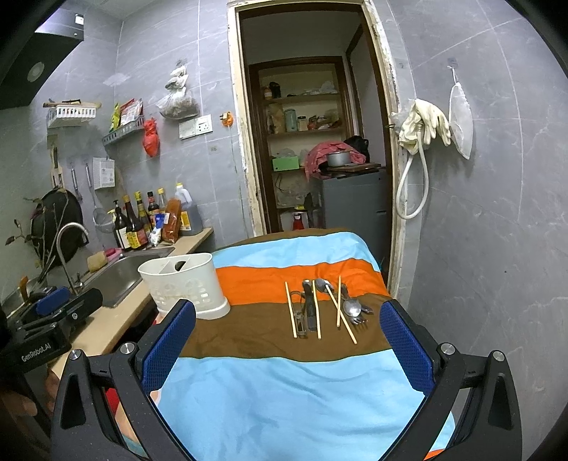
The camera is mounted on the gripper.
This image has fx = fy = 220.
I'm checking: the spot at (237, 275) further than 40 cm from the camera? (yes/no)
yes
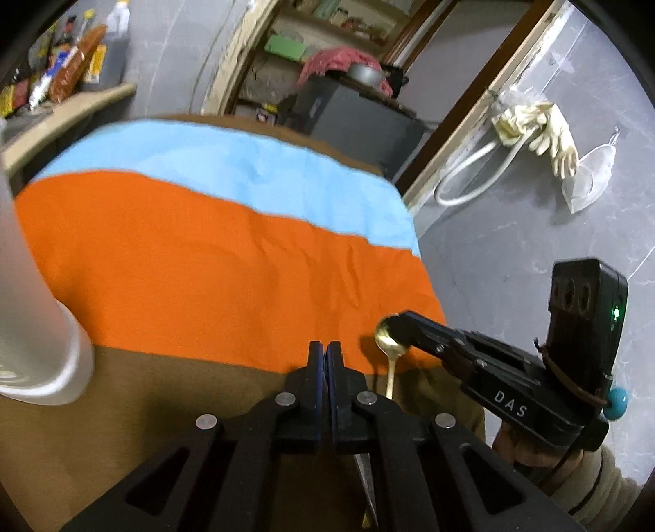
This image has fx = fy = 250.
I'm checking: the spot at (149, 207) further than 9 cm from the camera? (yes/no)
yes
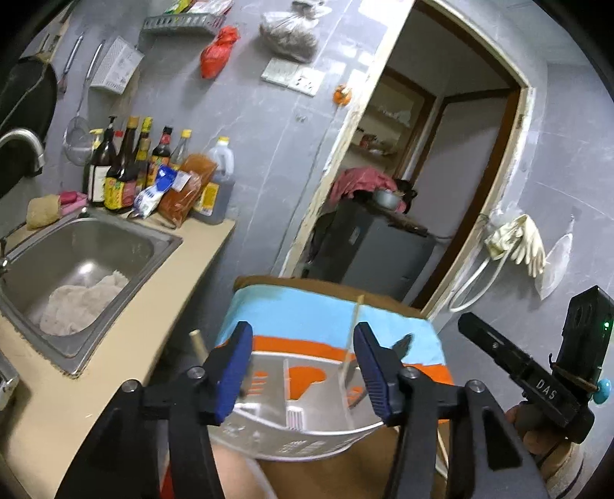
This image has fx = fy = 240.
I'm checking: the spot at (165, 338) further than 45 cm from the camera? (yes/no)
no
